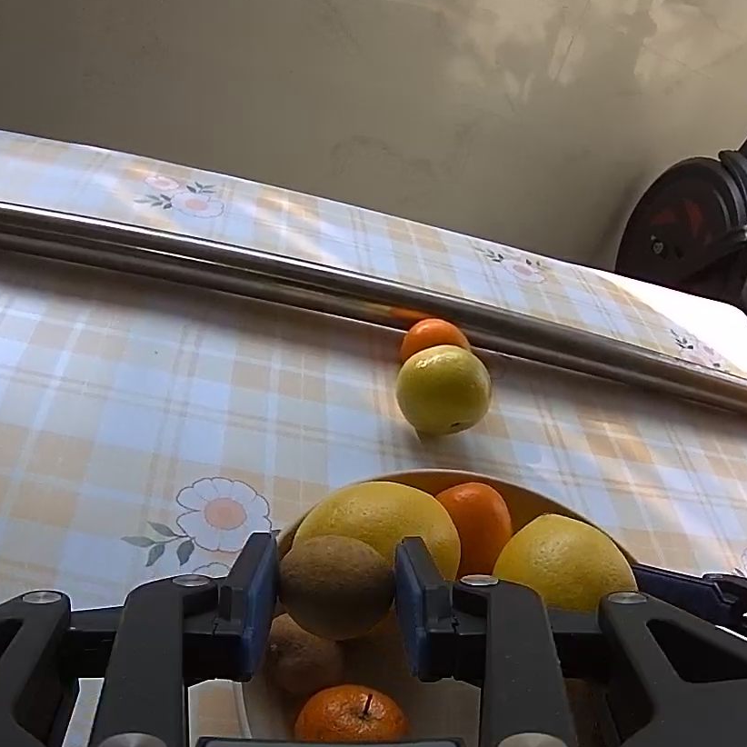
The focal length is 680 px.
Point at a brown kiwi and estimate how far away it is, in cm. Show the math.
Location: (335, 588)
Edge pixels: (337, 535), (337, 642)
Apparent size = 642 - 535 = 107 px
Physical size ≈ 2.2 cm
Distance = focal length · physical size / apparent size = 680 · 2.2 / 107 = 14.0 cm
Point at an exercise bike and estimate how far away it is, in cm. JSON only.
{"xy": [744, 211], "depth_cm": 111.2}
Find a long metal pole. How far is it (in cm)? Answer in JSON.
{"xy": [164, 247], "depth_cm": 37.2}
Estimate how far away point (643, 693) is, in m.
0.070
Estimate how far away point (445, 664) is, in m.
0.102
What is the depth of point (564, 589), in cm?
21.9
